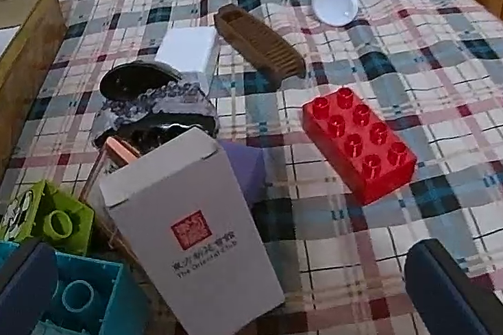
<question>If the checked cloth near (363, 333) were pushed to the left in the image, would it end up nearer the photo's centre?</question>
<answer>yes</answer>
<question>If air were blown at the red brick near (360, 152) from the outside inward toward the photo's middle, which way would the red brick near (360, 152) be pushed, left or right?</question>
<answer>left</answer>
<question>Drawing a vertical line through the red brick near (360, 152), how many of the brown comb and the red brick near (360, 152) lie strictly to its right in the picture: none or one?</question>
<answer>none</answer>
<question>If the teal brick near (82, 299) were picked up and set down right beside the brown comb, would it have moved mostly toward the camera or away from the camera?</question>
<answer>away from the camera</answer>
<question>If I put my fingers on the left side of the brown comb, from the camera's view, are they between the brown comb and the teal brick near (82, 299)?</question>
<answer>yes</answer>
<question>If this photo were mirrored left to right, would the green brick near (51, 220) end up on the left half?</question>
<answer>no</answer>
